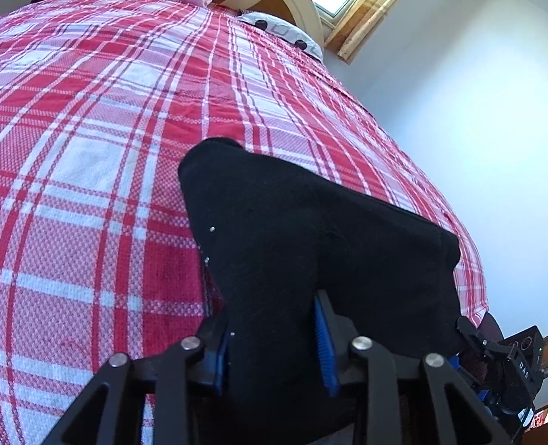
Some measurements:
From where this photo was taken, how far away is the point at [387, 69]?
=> around 183.8 cm
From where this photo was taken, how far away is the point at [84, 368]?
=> around 6.7 cm
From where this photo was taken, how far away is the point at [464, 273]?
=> around 34.6 cm
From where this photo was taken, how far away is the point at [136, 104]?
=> around 17.7 cm
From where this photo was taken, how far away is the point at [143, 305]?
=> around 10.1 cm
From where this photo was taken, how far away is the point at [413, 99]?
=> around 165.3 cm
